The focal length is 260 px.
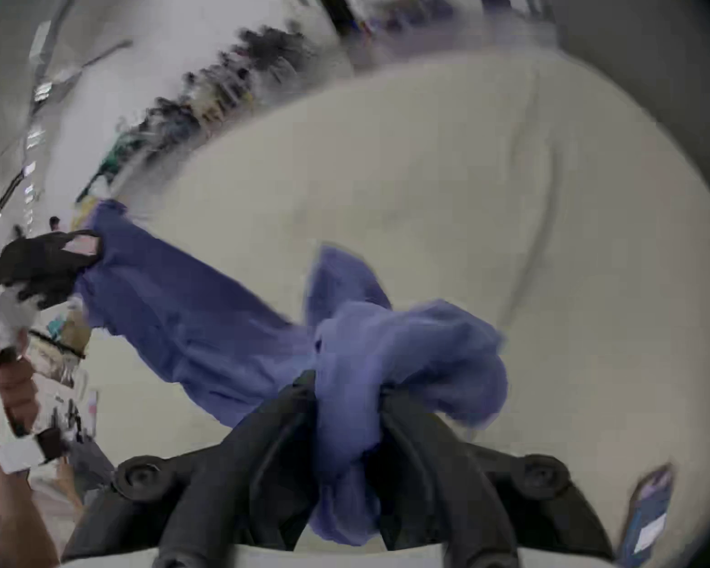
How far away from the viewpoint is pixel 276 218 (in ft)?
1.760

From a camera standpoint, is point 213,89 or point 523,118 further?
point 213,89

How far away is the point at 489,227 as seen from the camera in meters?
0.350

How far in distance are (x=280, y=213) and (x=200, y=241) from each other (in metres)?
0.282

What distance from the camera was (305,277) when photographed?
1.393 feet

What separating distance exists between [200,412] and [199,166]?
47.09 inches

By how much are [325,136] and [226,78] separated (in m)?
5.197

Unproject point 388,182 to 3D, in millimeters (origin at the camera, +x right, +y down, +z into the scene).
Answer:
(67, -193, 468)

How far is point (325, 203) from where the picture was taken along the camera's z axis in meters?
0.502

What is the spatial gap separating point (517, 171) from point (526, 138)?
12.4cm

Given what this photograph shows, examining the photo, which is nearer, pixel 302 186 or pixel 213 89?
pixel 302 186

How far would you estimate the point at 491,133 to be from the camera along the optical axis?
44.6cm

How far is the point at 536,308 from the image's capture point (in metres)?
0.275

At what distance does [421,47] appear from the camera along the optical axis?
2750 millimetres

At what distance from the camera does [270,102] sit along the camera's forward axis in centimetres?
325.8

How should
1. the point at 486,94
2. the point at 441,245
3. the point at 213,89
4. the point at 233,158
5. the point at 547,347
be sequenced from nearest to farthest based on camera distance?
1. the point at 547,347
2. the point at 441,245
3. the point at 486,94
4. the point at 233,158
5. the point at 213,89

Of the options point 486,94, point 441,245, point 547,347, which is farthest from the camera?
point 486,94

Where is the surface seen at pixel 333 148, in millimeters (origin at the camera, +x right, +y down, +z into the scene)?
(-53, -351, 611)

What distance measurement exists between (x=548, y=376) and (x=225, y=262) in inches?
24.03

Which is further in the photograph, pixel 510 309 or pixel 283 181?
pixel 283 181

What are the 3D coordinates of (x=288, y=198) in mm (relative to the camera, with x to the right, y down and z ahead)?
(-153, -197, 561)

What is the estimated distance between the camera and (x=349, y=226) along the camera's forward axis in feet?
1.466

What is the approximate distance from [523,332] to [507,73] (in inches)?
34.53
